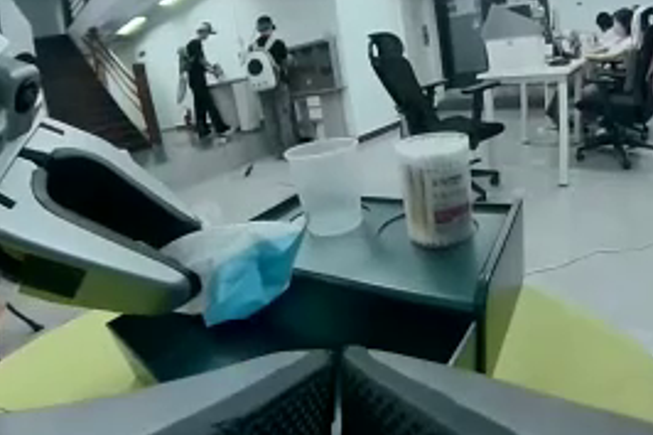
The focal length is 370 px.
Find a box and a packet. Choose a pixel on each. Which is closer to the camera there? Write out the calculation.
Box: pixel (354, 308), depth ~ 25.7 cm
Packet: pixel (244, 266), depth ~ 16.4 cm
Compare the depths: 16.4 < 25.7
Closer: packet
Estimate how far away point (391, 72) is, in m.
2.118
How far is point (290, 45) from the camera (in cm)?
474.4
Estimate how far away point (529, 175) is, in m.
2.675
